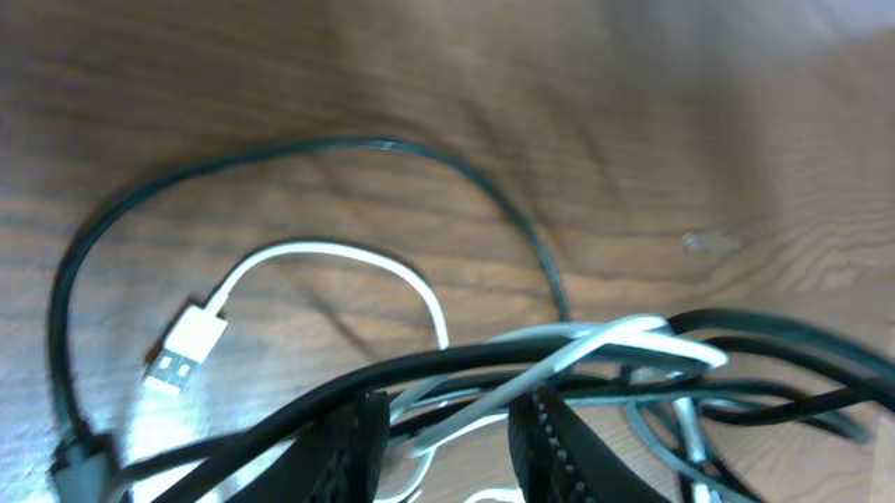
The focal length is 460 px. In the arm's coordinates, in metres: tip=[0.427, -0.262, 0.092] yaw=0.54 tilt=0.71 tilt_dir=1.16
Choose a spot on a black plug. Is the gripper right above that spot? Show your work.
Black plug: at (86, 467)
Spot straight below the gripper: (302, 323)
Error right in the picture ≈ -0.067 m
Error up in the picture ≈ -0.037 m
Picture right, in the arm's axes = (cos(yaw), sin(yaw)) = (cos(0.54), sin(0.54)) = (0.858, 0.514)
Picture up, in the arm's axes = (-sin(yaw), cos(yaw)) = (-0.514, 0.858)
Move = error right × picture right + error up × picture up = -0.067 × (0.858, 0.514) + (-0.037) × (-0.514, 0.858) = (-0.038, -0.066) m
New position = tip + move = (0.427, -0.262) + (-0.038, -0.066) = (0.389, -0.328) m
Distance to move = √((-0.038)² + (-0.066)²) = 0.076 m
Lined up (within 0.02 m)? 0.076 ≥ 0.02, so no
